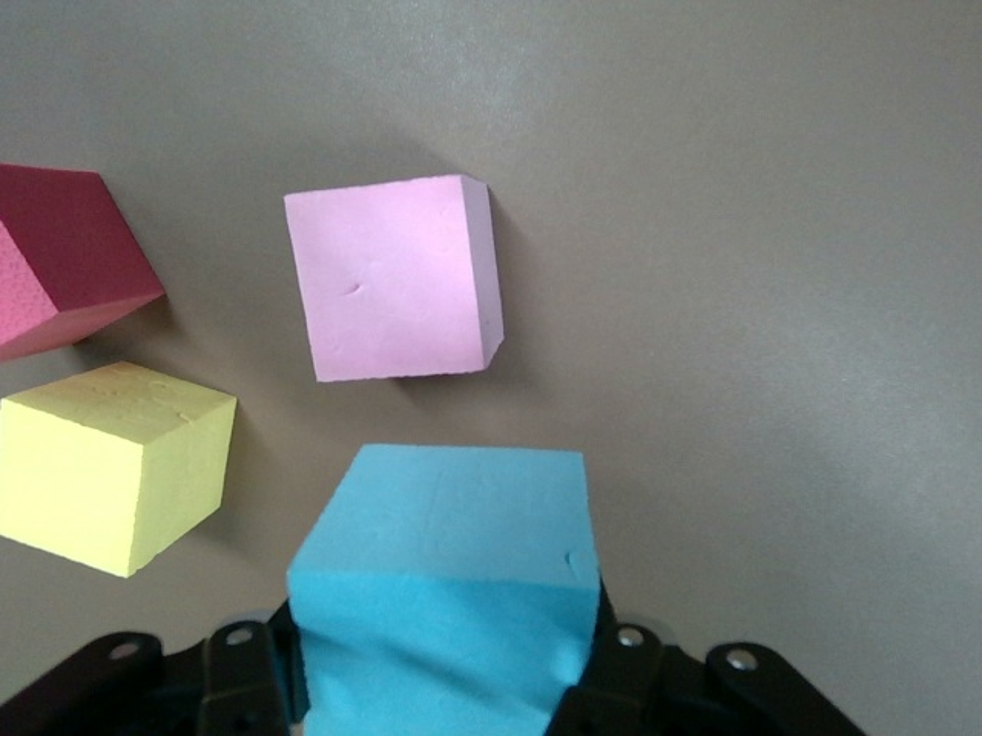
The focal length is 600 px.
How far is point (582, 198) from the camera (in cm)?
23.7
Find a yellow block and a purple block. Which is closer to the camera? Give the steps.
Yellow block: at (114, 451), depth ≈ 21.9 cm
Purple block: at (396, 272), depth ≈ 19.1 cm
Compare the depths: 19.1 < 21.9
Answer: purple block
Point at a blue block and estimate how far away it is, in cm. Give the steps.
Pixel: (445, 575)
Edge pixels: (289, 590), (599, 590)
Apparent size = 599 - 289 = 310 px
Actual size ≈ 6.3 cm
Distance = focal length × actual size / apparent size = 600 × 6.3 / 310 = 12.2 cm
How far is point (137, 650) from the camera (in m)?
0.10
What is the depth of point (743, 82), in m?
0.22
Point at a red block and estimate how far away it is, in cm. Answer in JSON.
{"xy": [77, 272], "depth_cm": 22.9}
